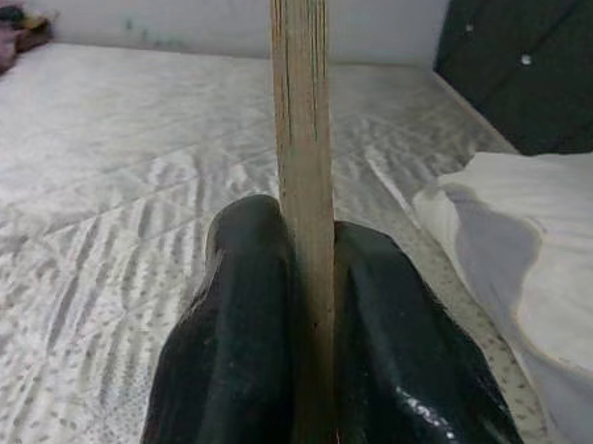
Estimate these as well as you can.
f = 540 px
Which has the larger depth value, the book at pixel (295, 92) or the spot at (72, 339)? The spot at (72, 339).
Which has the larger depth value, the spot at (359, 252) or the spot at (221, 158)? The spot at (221, 158).
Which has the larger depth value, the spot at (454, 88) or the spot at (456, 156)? The spot at (454, 88).
